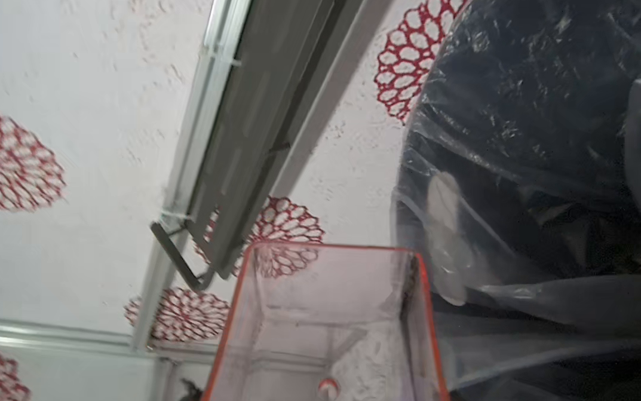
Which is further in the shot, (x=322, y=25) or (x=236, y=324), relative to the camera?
(x=322, y=25)

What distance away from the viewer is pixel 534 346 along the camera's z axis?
0.18 meters

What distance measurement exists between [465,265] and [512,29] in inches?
5.11

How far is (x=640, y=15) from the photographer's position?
0.695 feet

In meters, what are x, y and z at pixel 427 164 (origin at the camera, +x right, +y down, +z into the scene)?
(0.068, -0.021, 0.253)

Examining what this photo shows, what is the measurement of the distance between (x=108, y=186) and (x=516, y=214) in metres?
0.50

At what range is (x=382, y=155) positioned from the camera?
0.54m

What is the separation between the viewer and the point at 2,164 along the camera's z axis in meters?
0.50

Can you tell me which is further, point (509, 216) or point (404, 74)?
point (404, 74)

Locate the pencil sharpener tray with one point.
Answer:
(322, 369)

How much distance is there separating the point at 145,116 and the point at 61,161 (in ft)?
0.43

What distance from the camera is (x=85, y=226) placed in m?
0.59

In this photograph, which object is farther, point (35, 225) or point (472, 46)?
point (35, 225)

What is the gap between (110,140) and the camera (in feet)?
1.59

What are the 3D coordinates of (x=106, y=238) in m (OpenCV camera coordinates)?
(-0.326, 0.054, 0.614)

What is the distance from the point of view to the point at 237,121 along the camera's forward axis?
41.9 cm

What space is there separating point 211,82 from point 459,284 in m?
0.30

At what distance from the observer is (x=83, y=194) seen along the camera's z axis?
0.55 m
